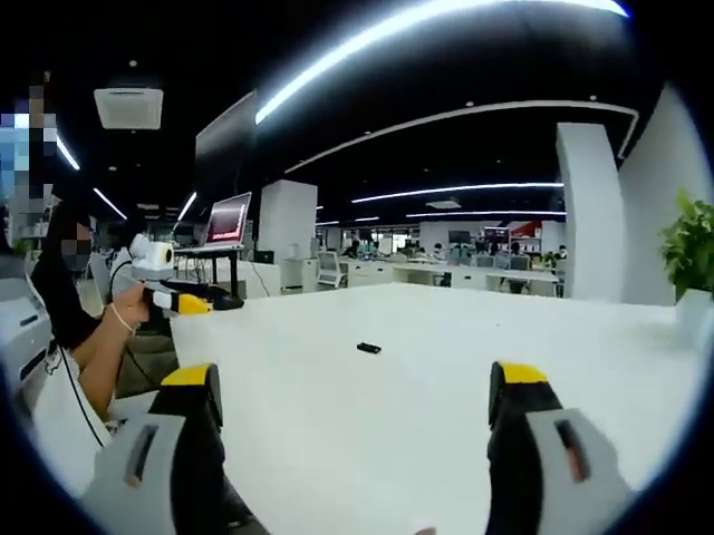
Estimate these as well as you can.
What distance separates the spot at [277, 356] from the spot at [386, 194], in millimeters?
5200
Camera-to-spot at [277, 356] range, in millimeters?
352
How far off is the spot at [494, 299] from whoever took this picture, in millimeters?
853
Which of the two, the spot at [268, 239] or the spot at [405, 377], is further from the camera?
spot at [268, 239]
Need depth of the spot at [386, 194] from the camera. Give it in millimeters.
5159
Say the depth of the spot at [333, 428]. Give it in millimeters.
195
